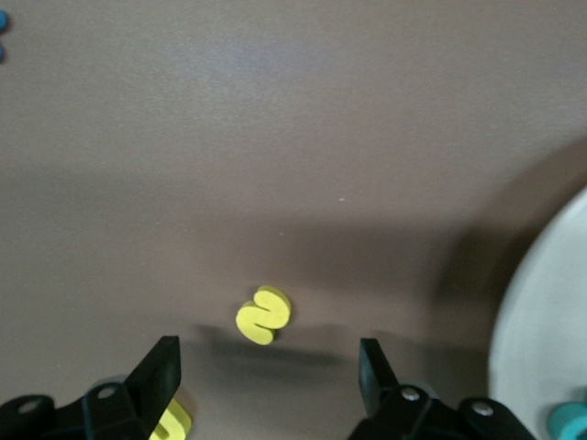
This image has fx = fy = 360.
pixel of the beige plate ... (549, 321)
